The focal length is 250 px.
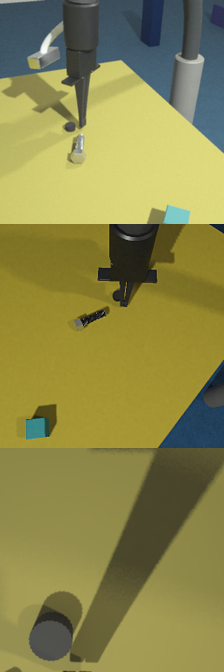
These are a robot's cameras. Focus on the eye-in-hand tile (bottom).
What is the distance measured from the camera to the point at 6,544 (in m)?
0.13

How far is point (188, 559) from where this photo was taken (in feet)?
0.46

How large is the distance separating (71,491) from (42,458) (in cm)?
2.1

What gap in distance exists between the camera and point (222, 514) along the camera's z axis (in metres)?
0.14

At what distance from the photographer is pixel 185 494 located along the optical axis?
13.3cm

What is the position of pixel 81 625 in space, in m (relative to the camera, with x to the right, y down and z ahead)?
(-0.017, 0.036, 0.139)

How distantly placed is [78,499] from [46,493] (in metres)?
0.02

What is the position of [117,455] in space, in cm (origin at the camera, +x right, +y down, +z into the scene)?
(0.3, -5.1, 12.6)

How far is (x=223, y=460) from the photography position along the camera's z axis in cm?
13.3

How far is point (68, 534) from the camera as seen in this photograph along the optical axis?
13.0 cm

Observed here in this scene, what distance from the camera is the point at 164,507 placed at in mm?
133

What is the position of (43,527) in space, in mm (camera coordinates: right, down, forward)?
(-35, -17, 128)

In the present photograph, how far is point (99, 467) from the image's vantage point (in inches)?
4.97

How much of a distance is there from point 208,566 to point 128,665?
0.07 m

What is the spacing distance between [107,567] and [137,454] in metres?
0.06

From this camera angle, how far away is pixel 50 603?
135 millimetres
